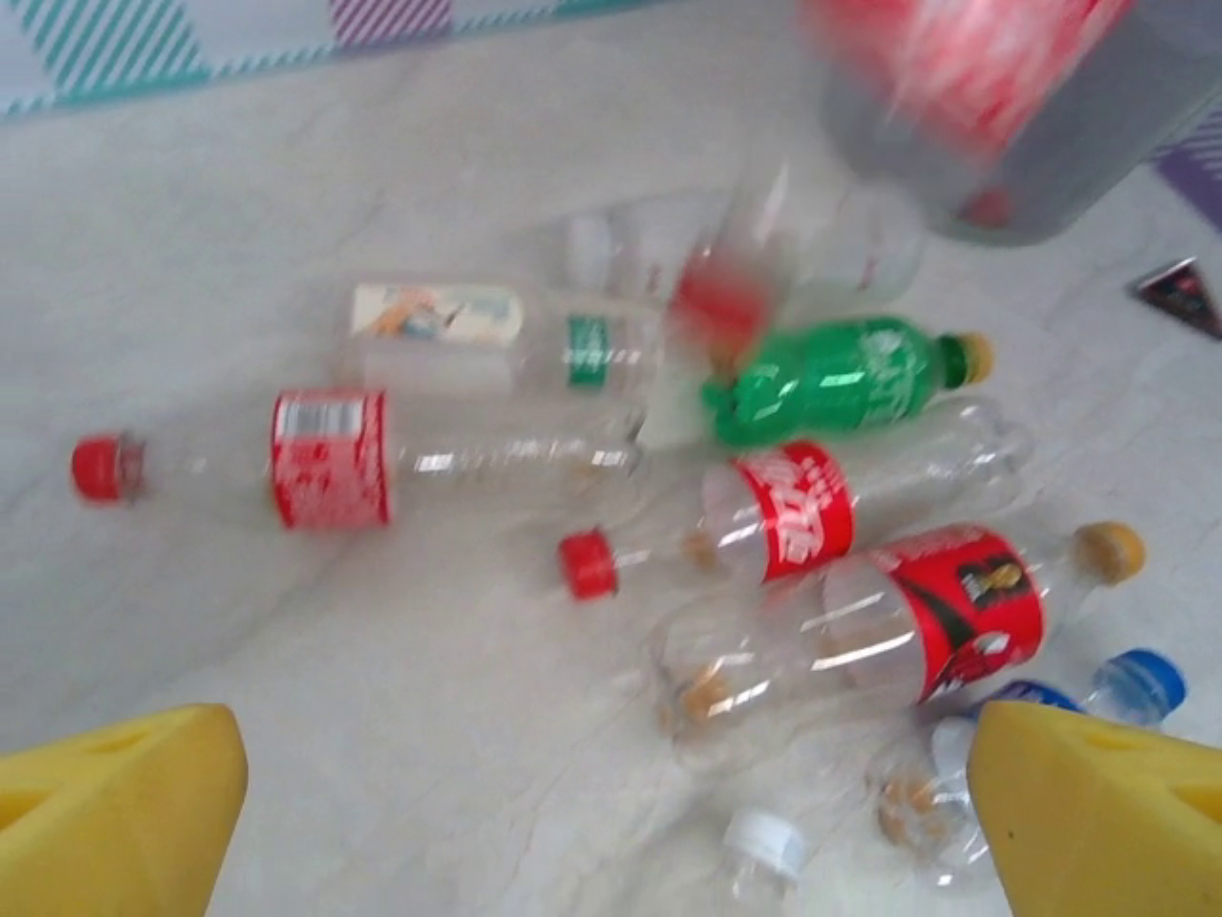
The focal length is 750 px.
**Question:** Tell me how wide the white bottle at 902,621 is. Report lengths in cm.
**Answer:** 6.5cm.

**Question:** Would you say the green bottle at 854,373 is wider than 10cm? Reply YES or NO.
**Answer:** NO.

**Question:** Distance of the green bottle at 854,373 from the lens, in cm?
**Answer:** 37.5cm.

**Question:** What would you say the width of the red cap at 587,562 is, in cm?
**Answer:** 2.1cm.

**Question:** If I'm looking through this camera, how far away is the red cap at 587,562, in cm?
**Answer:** 32.1cm.

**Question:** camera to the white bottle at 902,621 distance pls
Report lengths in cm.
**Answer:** 30.4cm.

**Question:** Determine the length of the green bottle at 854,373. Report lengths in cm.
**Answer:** 16.4cm.

